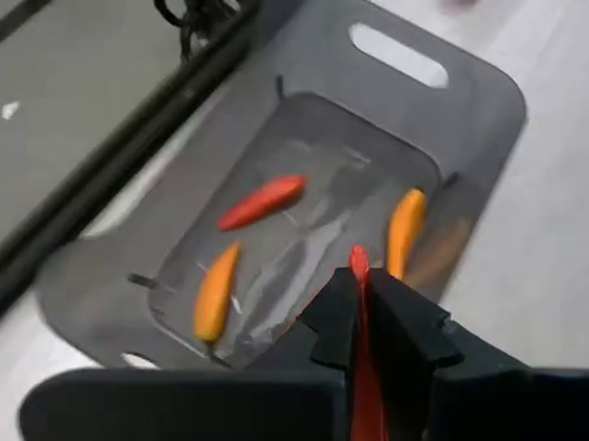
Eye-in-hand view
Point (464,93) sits 193 mm from the camera.
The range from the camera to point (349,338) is 68 mm.
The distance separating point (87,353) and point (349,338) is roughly 115 mm.
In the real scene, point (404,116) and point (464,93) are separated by 47 mm, point to point.
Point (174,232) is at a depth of 235 mm.
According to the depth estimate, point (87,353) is 144 mm from the camera.
